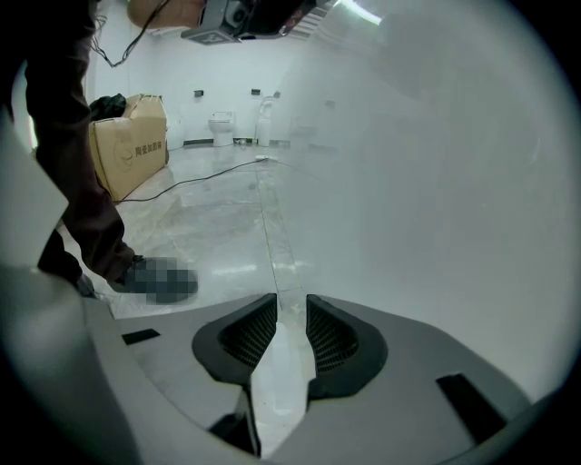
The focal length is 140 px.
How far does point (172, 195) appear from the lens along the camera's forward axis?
1.805 ft

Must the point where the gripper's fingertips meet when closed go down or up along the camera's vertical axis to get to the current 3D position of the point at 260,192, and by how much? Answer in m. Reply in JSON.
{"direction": "up", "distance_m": 0.232}

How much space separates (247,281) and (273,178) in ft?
2.379

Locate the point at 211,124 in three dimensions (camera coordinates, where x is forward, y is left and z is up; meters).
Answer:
(1.730, 1.321, 1.675)

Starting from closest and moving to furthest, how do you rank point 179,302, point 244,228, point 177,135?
point 179,302
point 244,228
point 177,135

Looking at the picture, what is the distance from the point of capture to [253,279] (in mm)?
312

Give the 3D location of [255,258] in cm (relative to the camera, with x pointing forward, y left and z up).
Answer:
(36.2, 10.1, -8.2)

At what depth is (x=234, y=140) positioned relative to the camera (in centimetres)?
253.6

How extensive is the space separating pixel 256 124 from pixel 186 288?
3.315m

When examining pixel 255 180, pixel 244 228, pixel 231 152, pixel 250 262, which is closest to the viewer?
pixel 250 262

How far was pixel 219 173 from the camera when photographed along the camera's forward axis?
839 millimetres

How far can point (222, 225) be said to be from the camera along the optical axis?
441 millimetres

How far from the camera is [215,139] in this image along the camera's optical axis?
6.574 feet

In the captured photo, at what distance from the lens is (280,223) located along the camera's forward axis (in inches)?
19.59

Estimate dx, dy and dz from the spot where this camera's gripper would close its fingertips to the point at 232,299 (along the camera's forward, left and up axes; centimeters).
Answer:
(15.7, 12.1, -10.0)

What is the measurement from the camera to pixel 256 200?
0.612m

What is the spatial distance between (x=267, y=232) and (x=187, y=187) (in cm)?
57.4

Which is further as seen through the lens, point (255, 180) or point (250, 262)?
point (255, 180)

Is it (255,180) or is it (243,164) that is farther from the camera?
(243,164)

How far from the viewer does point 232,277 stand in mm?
305

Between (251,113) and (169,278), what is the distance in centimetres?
330.6

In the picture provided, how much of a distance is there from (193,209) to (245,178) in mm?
416

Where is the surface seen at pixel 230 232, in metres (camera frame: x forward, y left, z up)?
(0.424, 0.202, -0.012)

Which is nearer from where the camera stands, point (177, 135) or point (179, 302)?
point (179, 302)

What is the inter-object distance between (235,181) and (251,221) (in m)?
0.424

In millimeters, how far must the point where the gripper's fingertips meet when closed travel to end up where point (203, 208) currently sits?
548
